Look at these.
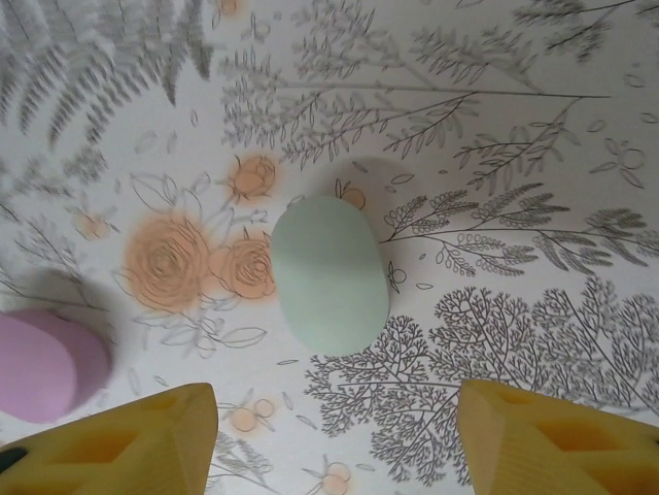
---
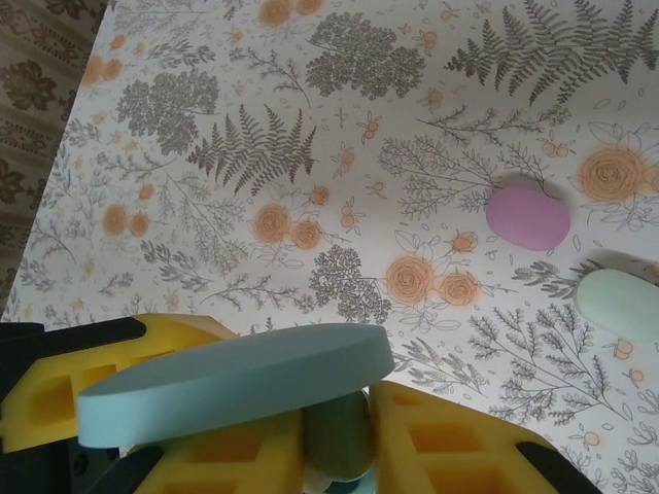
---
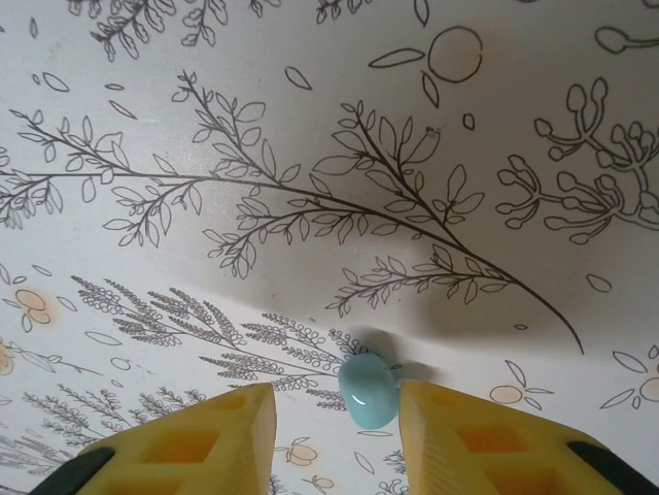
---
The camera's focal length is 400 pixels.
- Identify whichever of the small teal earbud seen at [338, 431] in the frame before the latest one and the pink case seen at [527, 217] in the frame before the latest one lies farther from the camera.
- the pink case
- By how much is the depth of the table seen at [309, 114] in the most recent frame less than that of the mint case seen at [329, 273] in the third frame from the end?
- 6.8 cm
